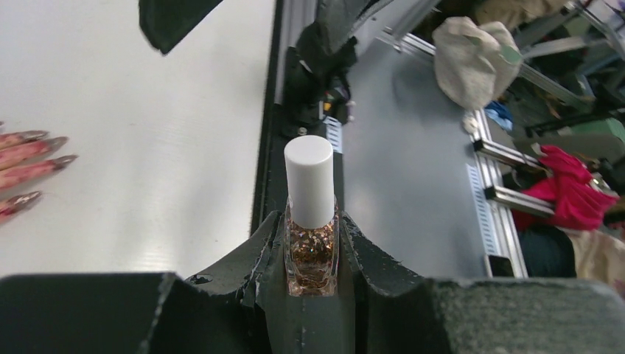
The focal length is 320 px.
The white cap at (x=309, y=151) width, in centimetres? 1.5 centimetres
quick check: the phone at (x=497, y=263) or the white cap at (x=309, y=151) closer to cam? The white cap
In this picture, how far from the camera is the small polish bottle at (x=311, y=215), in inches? 4.4 inches
